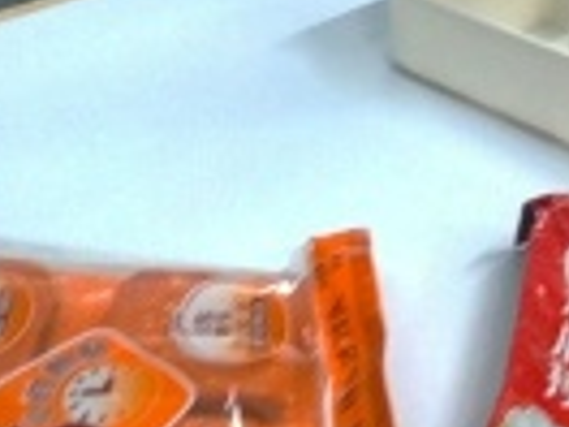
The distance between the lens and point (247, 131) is 43.5 cm.
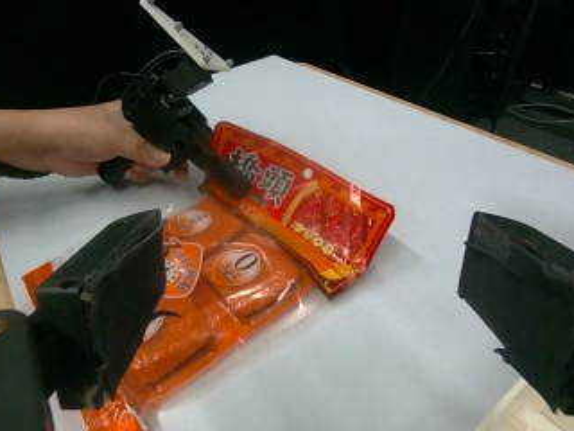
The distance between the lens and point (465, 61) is 148.7 cm.
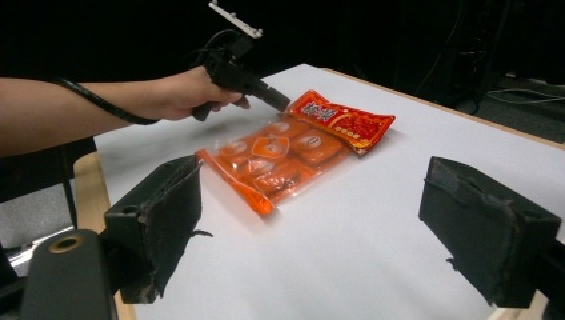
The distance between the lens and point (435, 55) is 140.7 cm.
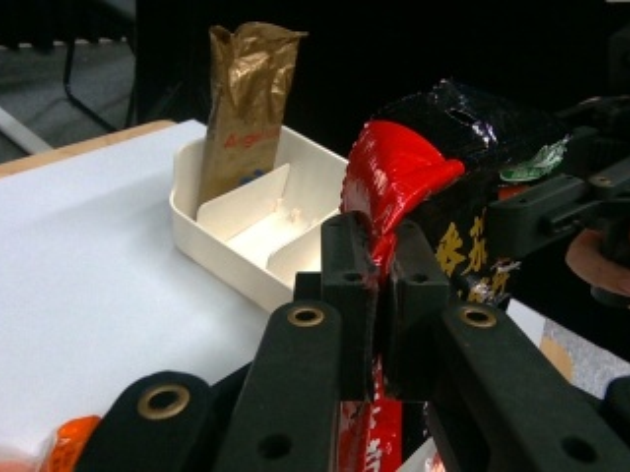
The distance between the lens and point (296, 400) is 5.4 cm.
